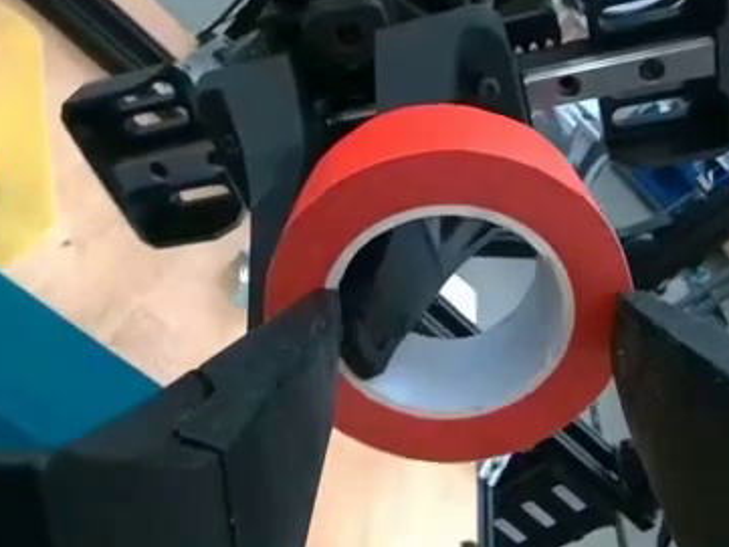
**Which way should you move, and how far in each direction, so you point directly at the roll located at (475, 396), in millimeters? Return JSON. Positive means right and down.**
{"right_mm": 2, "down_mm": 20}

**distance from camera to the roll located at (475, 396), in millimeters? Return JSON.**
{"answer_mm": 119}

